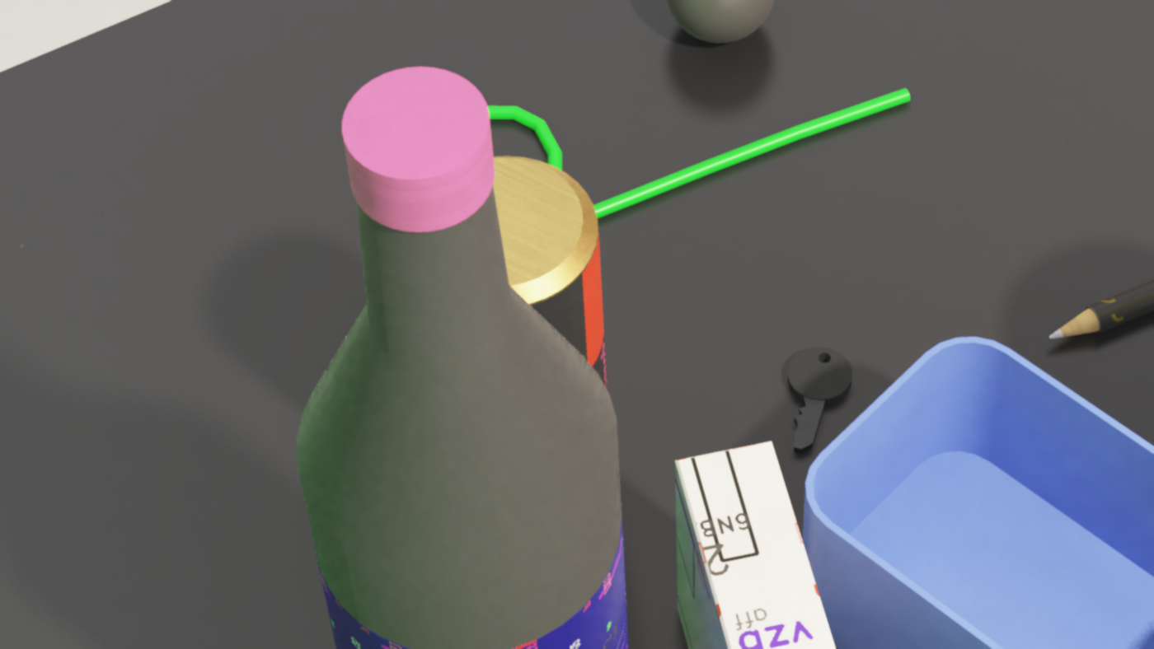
Query: Estimate the camera's range to the bottle near (455, 412). (Unit: inches) Answer in a sentence.
Result: The range from the camera to the bottle near (455, 412) is 24.2 in.
Query: Please determine whether the spot at pixel (948, 343) is closer to the camera than the spot at pixel (529, 153). (yes/no)
Result: yes
Query: depth of the spot at pixel (368, 175)
(Unit: inches) Answer in a sentence.
Result: The camera sees the spot at pixel (368, 175) at a depth of 22.1 in.
Query: Checking: how far is the spot at pixel (763, 419) from my camera right now (inches)? Answer in a sentence.
Result: The picture puts the spot at pixel (763, 419) at a depth of 34.8 in.
Query: What's the distance to the spot at pixel (592, 144) from the camera position (inches)? Answer in a sentence.
Result: The range from the camera to the spot at pixel (592, 144) is 37.5 in.
Query: Distance of the spot at pixel (673, 632) from the lens (inches)? Answer in a sentence.
Result: The picture puts the spot at pixel (673, 632) at a depth of 33.0 in.
Query: Is the separation between the spot at pixel (850, 588) and the camera under 69 in? (yes/no)
Result: yes
Query: Measure how far the spot at pixel (850, 588) and the bottle near (455, 412) are from each other. (Unit: inches) Answer in a sentence.
Result: The straight-line distance between the spot at pixel (850, 588) and the bottle near (455, 412) is 8.8 in.
